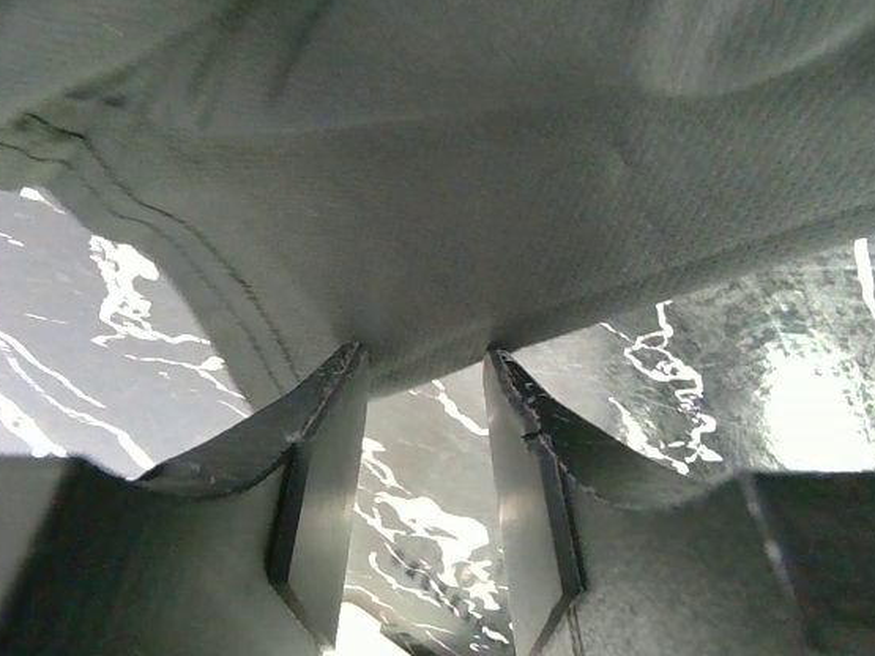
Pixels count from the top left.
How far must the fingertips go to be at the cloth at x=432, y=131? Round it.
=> 6cm.
